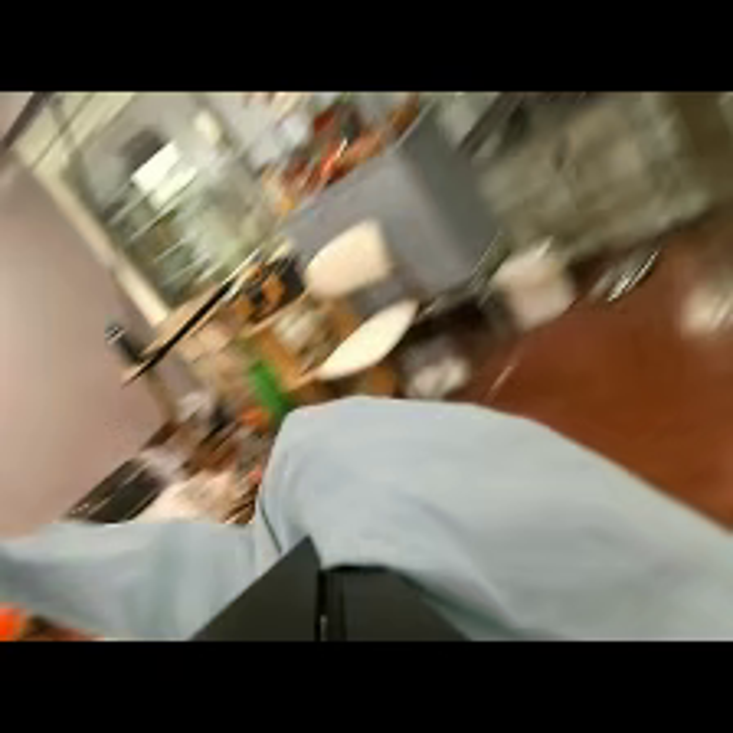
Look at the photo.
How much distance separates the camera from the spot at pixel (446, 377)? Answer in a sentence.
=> The camera sees the spot at pixel (446, 377) at a depth of 101.1 centimetres.
